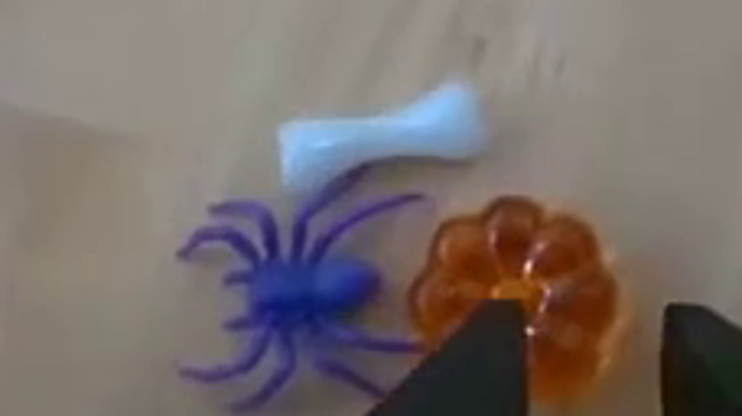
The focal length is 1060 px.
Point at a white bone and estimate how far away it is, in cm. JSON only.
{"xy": [431, 128], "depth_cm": 12.8}
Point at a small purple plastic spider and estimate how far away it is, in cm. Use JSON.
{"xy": [307, 287], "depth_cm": 12.7}
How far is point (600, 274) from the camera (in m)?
0.121
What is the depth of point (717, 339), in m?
0.096
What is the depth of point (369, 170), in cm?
12.9
